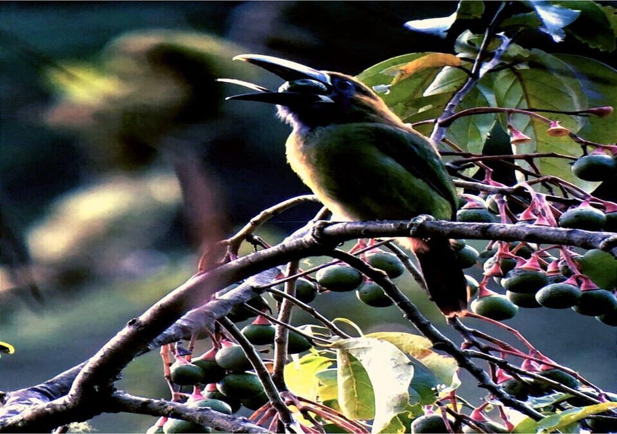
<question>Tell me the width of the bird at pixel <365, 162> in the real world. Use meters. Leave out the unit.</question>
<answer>0.090</answer>
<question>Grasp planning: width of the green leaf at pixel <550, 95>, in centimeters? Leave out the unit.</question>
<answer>6.6</answer>
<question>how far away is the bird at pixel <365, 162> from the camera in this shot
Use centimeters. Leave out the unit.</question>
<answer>83.0</answer>
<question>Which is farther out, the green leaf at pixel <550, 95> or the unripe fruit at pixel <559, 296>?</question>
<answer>green leaf</answer>
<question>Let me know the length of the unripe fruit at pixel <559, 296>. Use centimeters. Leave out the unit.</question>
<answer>3.1</answer>
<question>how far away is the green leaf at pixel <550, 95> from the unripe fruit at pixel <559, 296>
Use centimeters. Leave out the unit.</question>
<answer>22.6</answer>
